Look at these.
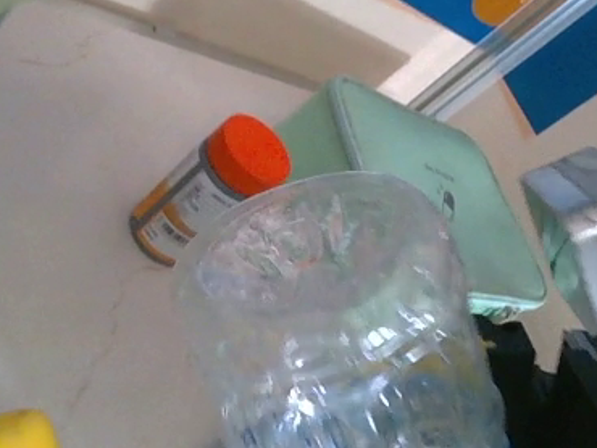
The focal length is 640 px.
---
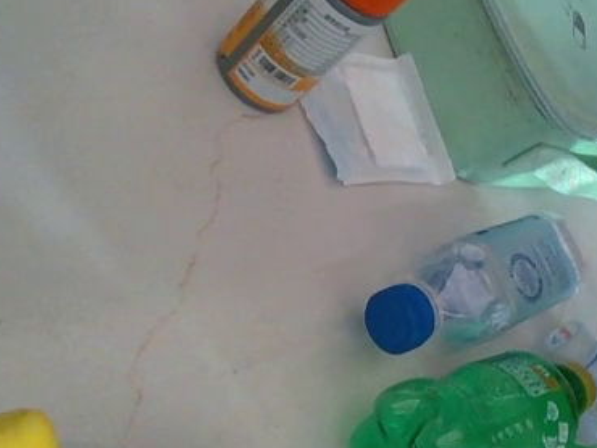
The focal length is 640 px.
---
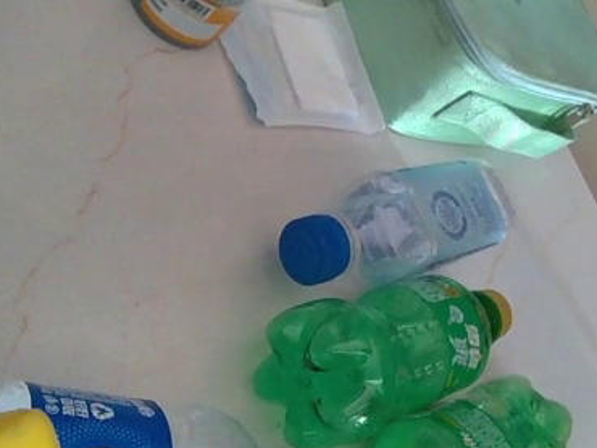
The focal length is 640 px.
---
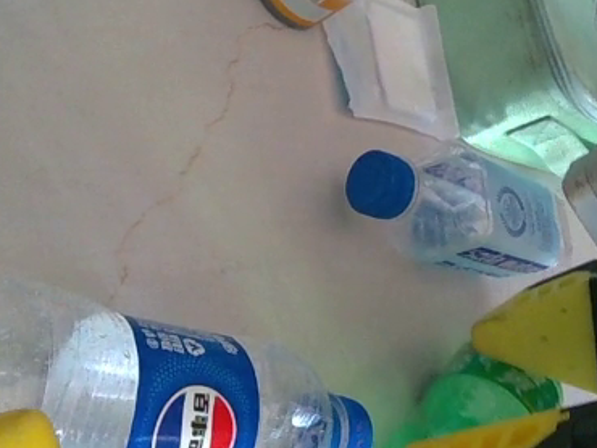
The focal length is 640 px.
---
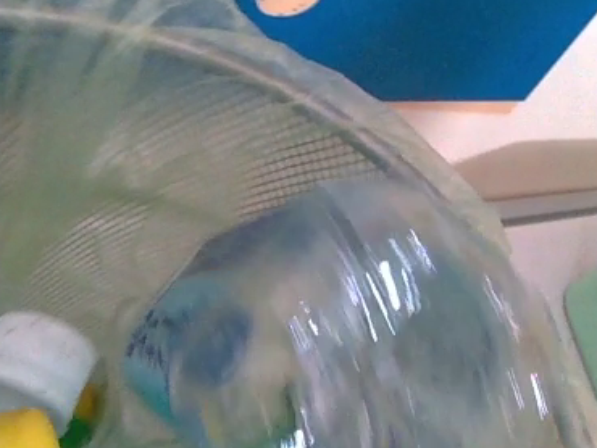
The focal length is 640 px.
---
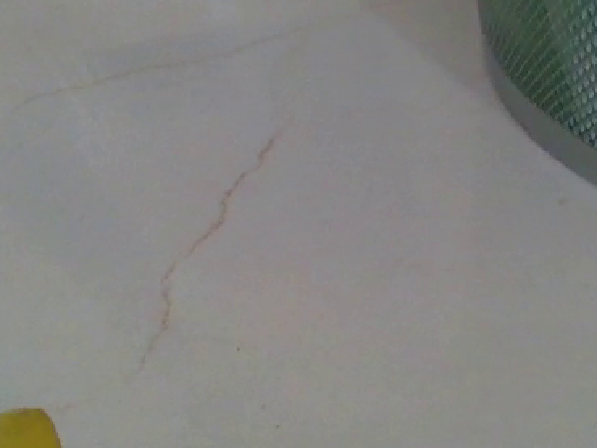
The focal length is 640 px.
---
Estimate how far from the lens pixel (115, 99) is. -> 11.0 inches
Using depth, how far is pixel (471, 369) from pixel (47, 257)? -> 5.9 inches
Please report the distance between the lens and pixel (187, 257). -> 8.4 inches
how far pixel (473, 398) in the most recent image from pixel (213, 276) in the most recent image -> 3.5 inches
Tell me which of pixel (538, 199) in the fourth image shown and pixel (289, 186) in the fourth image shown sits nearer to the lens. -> pixel (289, 186) in the fourth image shown
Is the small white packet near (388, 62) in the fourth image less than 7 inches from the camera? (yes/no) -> no
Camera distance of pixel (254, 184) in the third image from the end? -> 11.6 inches
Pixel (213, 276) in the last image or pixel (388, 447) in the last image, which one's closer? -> pixel (388, 447) in the last image
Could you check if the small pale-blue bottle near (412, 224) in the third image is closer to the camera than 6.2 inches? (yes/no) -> no
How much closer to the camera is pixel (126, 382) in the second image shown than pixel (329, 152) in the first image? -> 11.1 inches
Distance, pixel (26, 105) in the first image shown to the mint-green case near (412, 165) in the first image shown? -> 12.4 inches
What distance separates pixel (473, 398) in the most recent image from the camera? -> 6.3 inches
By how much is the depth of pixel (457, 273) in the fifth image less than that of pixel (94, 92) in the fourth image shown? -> 3.5 inches
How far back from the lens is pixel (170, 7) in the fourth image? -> 11.4 inches
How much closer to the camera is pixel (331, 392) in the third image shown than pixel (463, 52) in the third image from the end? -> 6.1 inches
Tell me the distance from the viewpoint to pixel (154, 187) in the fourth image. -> 10.2 inches
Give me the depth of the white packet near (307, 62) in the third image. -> 15.8 inches
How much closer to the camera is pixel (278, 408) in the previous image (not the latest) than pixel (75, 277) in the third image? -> 4.3 inches
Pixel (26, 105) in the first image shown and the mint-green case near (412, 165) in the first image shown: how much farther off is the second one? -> 5.3 inches
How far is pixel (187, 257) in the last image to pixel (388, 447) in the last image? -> 3.6 inches
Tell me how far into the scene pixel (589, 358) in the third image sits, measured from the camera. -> 18.9 inches
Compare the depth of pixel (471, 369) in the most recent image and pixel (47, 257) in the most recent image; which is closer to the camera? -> pixel (471, 369) in the most recent image
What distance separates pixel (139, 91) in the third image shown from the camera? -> 12.4 inches
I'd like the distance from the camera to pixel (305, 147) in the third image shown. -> 14.7 inches
